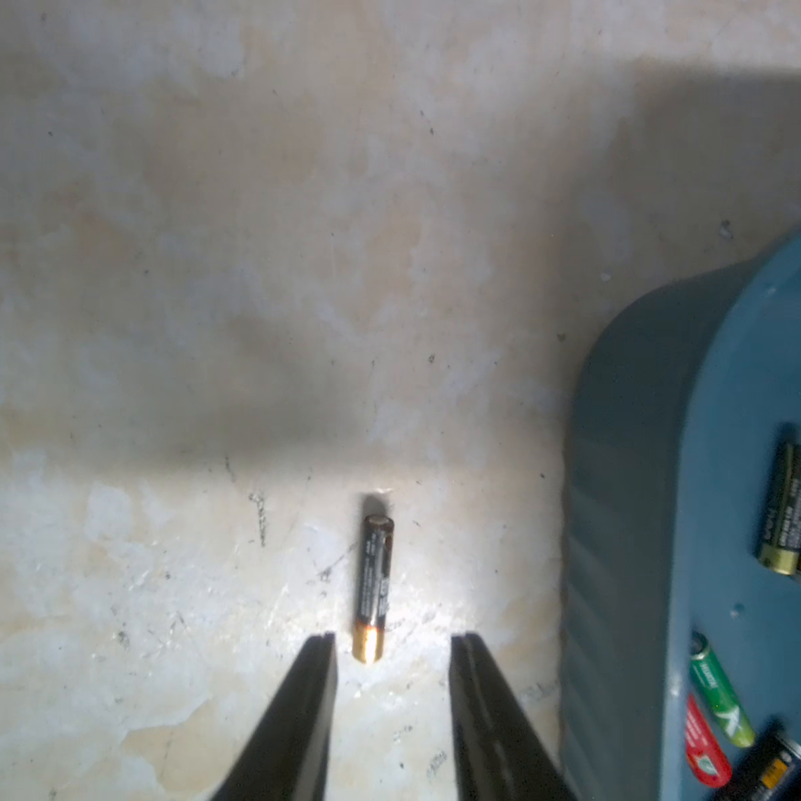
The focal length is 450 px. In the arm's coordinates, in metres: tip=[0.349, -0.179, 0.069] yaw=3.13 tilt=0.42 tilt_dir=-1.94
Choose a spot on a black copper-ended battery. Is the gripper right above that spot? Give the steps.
Black copper-ended battery: at (374, 583)
Going straight down, the gripper lands at: (383, 564)
Offset right in the picture ~ -0.003 m
Offset up in the picture ~ -0.005 m
Picture right, in the arm's axes = (cos(yaw), sin(yaw)) = (cos(3.13), sin(3.13)) = (-1.000, 0.012)
Picture up, in the arm's axes = (-sin(yaw), cos(yaw)) = (-0.012, -1.000)
Move = offset right * picture right + offset up * picture up = -0.003 * (-1.000, 0.012) + (-0.005) * (-0.012, -1.000) = (0.003, 0.005) m
Goal = tip + move = (0.349, -0.179) + (0.003, 0.005) = (0.352, -0.174) m
Length of the move = sqrt(0.003**2 + 0.005**2) = 0.006 m
Lined up (within 0.02 m)? 0.006 < 0.02, so yes
